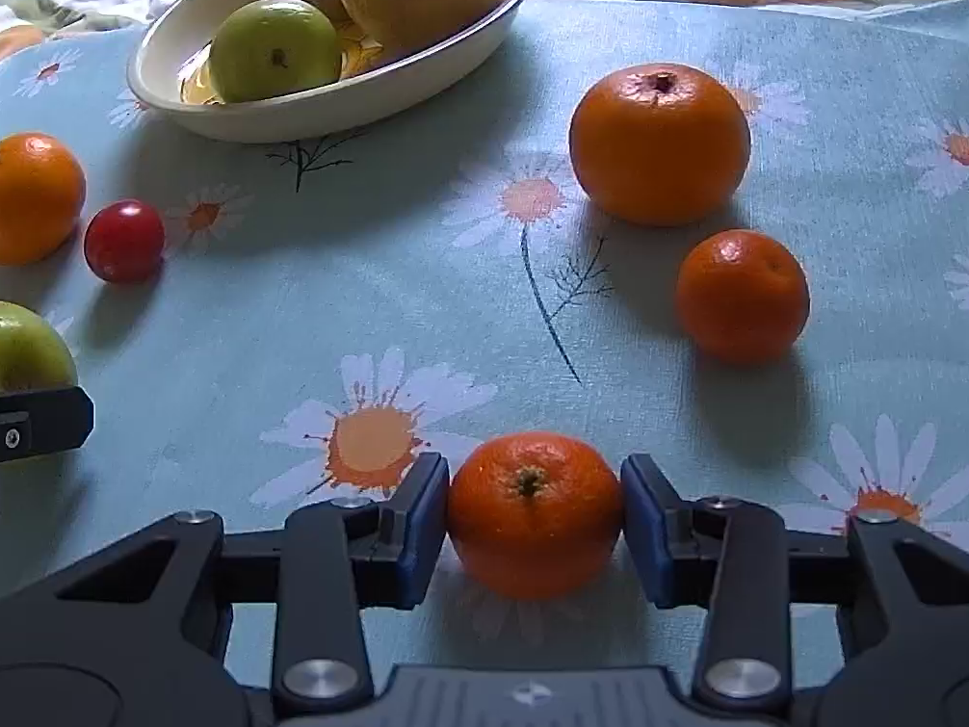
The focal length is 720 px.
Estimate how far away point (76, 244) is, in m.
0.264
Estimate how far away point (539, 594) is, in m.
0.133
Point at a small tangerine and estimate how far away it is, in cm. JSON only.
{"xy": [534, 512], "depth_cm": 12.6}
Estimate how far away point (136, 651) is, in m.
0.055
